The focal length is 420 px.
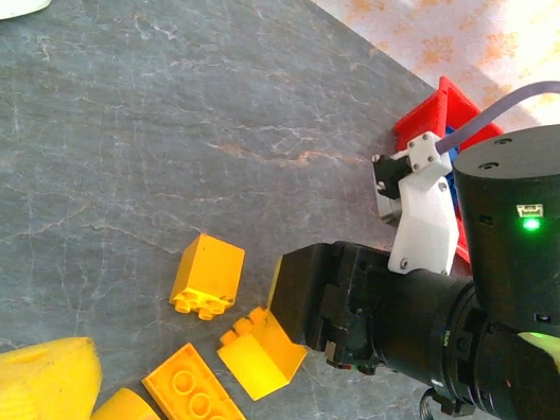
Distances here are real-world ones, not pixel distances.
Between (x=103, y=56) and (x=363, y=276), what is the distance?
0.262m

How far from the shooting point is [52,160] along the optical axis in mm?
267

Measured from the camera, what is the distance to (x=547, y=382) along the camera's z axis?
0.076 meters

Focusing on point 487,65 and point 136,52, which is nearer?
point 136,52

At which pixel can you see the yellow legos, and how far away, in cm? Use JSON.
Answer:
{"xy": [208, 275], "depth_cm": 25.5}

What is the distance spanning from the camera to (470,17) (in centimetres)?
57.7

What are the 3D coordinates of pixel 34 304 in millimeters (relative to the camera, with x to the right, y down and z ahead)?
(-132, 51, 228)

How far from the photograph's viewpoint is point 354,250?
0.208 metres

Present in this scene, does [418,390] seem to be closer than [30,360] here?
No

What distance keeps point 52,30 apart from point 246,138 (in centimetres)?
16.7

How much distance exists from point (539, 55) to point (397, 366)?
0.617 m

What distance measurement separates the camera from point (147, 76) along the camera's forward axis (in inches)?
13.39

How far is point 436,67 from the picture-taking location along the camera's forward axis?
0.649 metres

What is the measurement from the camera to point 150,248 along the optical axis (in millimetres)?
277

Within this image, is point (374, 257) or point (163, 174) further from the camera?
point (163, 174)

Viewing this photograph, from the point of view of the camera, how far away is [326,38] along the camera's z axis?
527 millimetres

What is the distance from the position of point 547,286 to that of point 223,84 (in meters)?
0.322

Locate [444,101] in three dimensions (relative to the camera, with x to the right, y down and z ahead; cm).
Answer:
(18.0, -11.8, 44.4)
